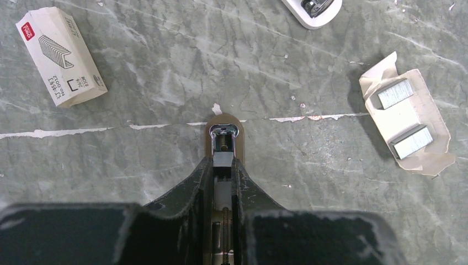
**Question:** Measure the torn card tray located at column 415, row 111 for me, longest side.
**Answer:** about 8.2 cm

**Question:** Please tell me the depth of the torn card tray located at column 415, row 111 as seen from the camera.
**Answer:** about 16.6 cm

